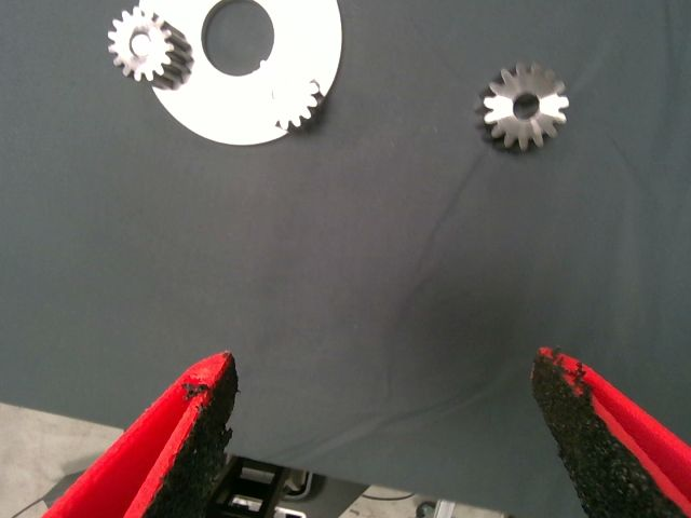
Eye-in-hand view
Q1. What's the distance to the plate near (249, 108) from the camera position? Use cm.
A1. 28 cm or so.

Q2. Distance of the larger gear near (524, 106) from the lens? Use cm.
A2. Its depth is about 26 cm.

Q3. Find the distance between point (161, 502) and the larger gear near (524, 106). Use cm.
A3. Around 27 cm, point to point.

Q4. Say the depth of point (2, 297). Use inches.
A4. The camera is 12 in from point (2, 297).

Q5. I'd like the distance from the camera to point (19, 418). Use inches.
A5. I'd estimate 48 in.

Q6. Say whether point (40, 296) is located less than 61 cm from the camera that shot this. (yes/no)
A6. yes

